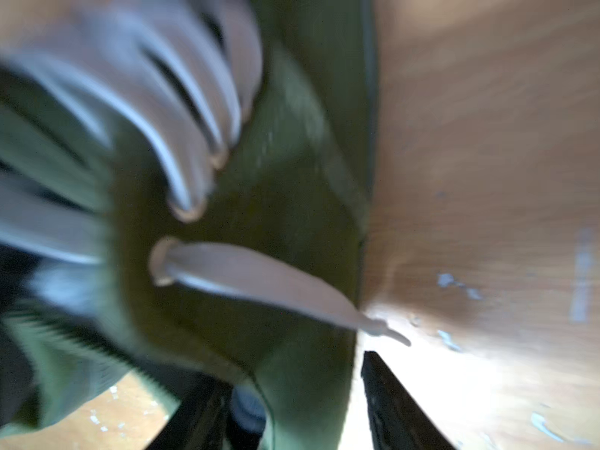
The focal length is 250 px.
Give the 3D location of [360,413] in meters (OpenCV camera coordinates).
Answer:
(0.030, 0.089, 0.130)

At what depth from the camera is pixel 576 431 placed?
0.099m

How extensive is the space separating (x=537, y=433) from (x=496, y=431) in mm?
13

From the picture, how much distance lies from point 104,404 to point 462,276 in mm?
315

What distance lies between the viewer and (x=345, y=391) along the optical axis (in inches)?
3.96

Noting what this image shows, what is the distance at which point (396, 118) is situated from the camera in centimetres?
10.6

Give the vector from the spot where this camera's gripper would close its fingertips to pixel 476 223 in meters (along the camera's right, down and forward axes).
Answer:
(0.072, -0.051, 0.006)

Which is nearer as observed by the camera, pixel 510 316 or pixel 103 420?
pixel 510 316

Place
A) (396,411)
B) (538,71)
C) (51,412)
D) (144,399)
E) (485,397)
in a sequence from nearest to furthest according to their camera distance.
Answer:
(396,411) < (538,71) < (485,397) < (51,412) < (144,399)

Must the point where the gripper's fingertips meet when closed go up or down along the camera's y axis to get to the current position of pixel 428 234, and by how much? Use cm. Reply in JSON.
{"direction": "up", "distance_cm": 4.6}

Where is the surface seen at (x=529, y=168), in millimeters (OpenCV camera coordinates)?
(81, -19, 93)

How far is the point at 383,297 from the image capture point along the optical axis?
11.8 centimetres

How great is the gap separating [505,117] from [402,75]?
0.129 feet

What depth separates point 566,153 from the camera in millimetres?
89

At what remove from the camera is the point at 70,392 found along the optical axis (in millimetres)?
155

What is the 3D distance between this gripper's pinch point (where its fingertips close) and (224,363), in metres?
0.032

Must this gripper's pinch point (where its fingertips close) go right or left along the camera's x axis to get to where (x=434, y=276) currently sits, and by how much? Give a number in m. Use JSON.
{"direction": "right", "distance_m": 0.060}

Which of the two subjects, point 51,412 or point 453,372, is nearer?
point 453,372

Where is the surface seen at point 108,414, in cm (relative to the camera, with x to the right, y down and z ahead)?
(-18.2, 16.8, 23.1)

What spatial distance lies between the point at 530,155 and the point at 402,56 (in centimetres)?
5.7

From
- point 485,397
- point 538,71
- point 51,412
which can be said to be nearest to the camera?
point 538,71

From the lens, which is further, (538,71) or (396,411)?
(538,71)

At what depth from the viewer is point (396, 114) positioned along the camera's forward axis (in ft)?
0.347

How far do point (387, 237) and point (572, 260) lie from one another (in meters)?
0.061

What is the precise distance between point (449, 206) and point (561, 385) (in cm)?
7.3

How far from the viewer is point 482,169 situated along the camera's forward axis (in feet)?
0.322

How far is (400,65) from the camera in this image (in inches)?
4.04
